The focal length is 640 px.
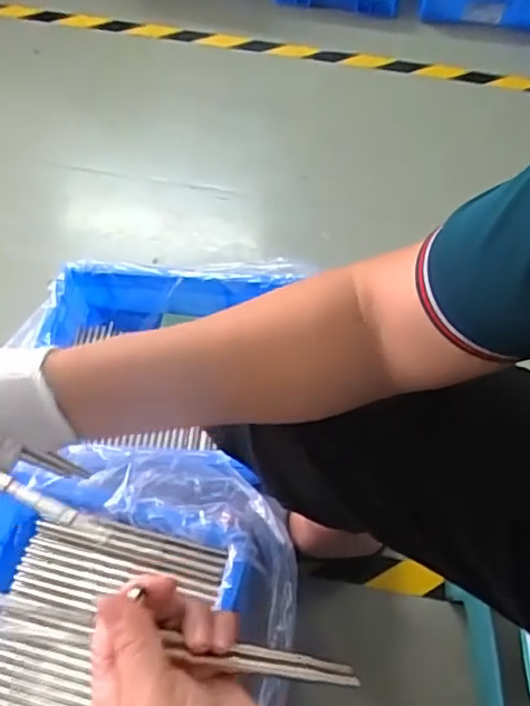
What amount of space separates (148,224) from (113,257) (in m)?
0.10

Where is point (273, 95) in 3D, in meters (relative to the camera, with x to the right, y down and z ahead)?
(0.020, -0.545, 1.339)

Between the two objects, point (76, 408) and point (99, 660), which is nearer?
point (99, 660)

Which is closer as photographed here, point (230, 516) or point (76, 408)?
point (76, 408)

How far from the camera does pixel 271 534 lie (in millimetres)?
718

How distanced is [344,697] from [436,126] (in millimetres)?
1051

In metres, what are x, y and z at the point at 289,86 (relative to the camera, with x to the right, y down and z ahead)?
(0.052, -0.563, 1.336)

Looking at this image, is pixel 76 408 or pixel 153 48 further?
pixel 153 48

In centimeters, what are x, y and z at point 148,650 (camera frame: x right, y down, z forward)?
(-5.7, 14.7, 32.3)

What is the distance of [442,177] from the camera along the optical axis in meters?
1.28

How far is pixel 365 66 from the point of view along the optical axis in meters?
1.34

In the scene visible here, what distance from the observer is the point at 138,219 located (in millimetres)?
1197

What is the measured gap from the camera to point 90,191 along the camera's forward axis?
47.21 inches

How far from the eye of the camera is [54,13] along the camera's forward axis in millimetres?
1498

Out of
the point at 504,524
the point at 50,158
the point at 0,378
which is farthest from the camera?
the point at 50,158

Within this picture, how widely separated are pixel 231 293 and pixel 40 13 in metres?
0.99

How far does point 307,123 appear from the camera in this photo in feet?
4.26

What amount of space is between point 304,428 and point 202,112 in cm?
96.3

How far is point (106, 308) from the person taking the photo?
3.434 ft

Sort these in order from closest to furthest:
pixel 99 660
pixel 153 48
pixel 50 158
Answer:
pixel 99 660
pixel 50 158
pixel 153 48

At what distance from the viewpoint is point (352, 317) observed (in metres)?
0.40

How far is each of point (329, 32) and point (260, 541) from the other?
1.11 meters

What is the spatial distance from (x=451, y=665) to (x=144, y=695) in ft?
1.94
